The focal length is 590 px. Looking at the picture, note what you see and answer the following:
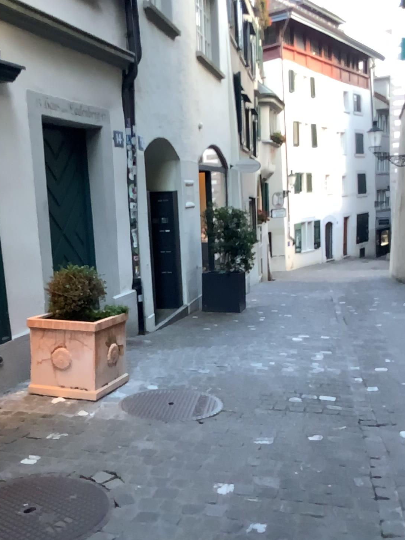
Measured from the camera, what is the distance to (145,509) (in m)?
2.51

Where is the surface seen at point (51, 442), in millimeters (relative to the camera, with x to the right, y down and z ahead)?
(-864, 989, 3300)

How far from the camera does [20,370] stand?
4414mm

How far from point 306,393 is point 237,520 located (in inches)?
79.2

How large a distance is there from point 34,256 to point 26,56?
1.55 m

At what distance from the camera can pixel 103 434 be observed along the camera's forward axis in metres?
3.45

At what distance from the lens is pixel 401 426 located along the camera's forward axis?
3.56 m

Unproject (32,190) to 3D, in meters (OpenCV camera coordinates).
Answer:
(-1.38, -0.64, 4.73)

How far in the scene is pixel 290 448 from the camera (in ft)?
10.5

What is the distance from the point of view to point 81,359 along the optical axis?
4.08m

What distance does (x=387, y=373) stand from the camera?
4866mm

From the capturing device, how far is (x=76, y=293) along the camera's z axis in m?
4.17

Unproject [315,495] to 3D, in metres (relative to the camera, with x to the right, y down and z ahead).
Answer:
(0.51, 1.02, 2.64)

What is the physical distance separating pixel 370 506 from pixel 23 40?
4020 mm

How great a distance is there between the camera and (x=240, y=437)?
3383mm
